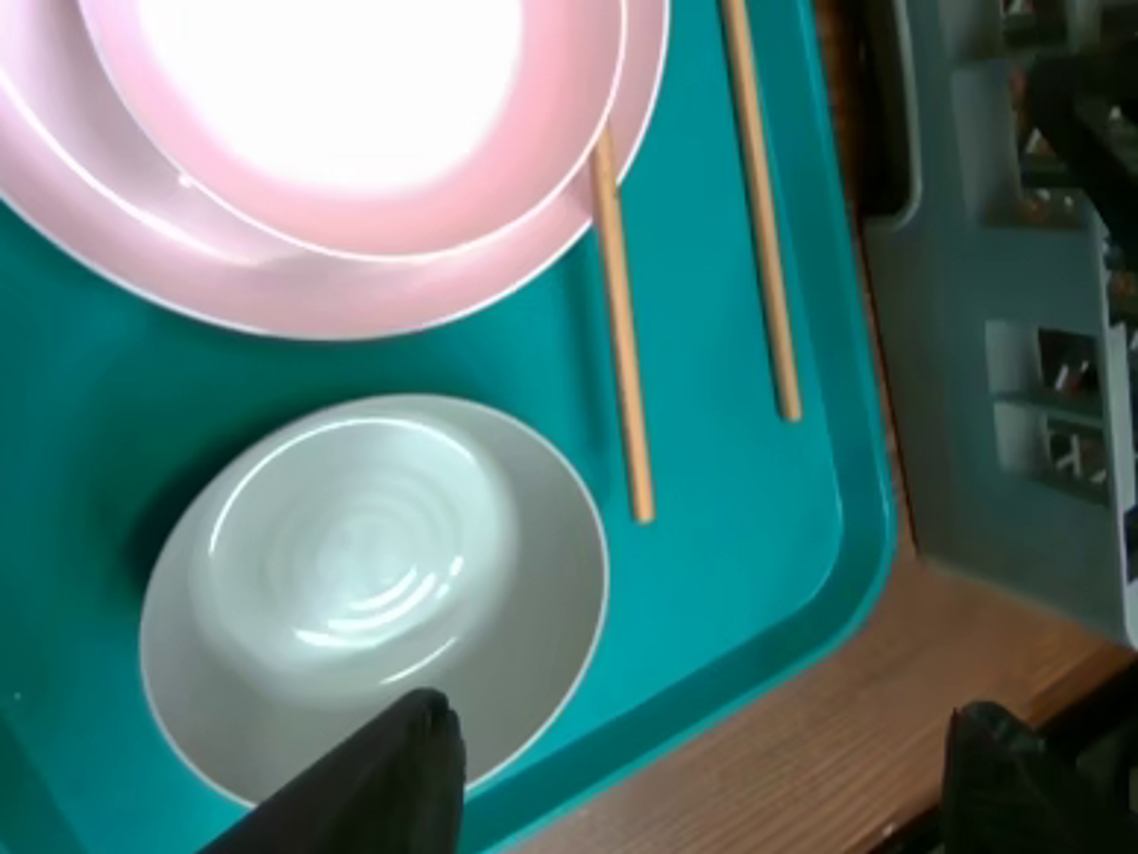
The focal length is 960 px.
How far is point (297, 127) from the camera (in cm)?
24.8
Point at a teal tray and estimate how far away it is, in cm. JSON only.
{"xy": [10, 412], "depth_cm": 23.5}
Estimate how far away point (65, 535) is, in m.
0.247
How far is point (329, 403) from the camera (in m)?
0.274
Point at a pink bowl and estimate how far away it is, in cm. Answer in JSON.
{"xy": [356, 22], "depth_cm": 25.1}
